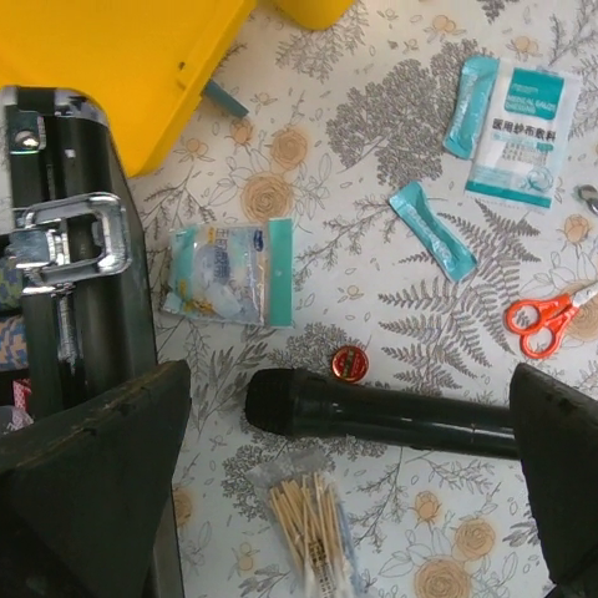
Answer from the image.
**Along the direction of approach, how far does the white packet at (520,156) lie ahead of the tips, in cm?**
23.8 cm

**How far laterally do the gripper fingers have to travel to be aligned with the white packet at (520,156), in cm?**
11.9 cm to the right

